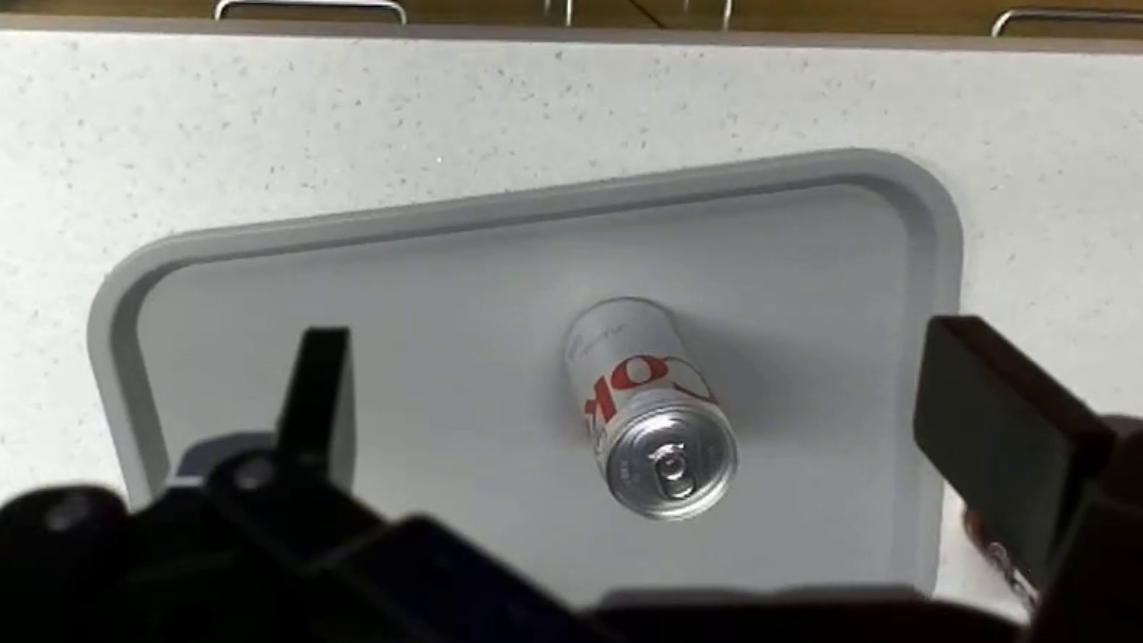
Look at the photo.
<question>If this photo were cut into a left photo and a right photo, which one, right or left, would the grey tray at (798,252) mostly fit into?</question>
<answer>right</answer>
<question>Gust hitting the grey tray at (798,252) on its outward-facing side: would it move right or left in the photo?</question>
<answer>left</answer>
